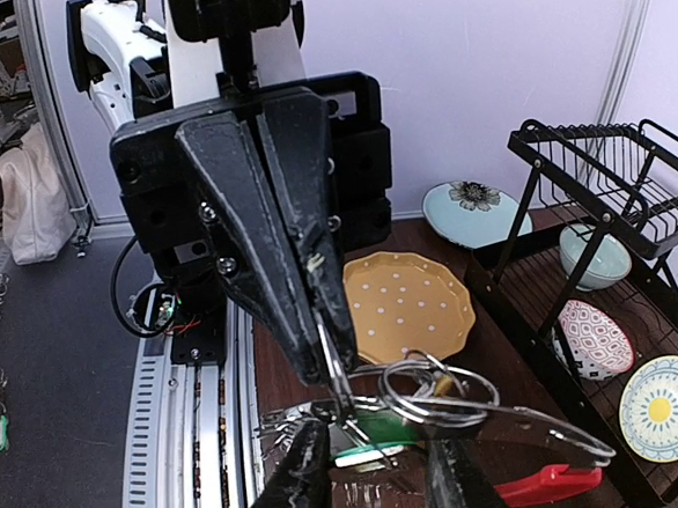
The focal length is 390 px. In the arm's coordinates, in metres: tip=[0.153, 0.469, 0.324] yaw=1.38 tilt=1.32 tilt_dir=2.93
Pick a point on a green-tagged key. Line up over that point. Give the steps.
Green-tagged key: at (367, 454)
Spot straight below the gripper: (378, 438)
Gap right in the image: about -0.003 m
Gap up in the image: about -0.008 m
Image right, in the arm's axes = (cos(yaw), sin(yaw)) = (cos(1.38), sin(1.38)) = (0.190, 0.982)
Image up, in the arm's axes = (-sin(yaw), cos(yaw)) = (-0.982, 0.190)
Move = gap right * image right + gap up * image up = -0.003 * (0.190, 0.982) + (-0.008) * (-0.982, 0.190) = (0.007, -0.004) m
New position = tip + move = (0.153, 0.469) + (0.007, -0.004) = (0.160, 0.465) m
Distance to move = sqrt(0.007^2 + (-0.004)^2) = 0.008 m
Already lined up (within 0.02 m)? 0.008 < 0.02, so yes
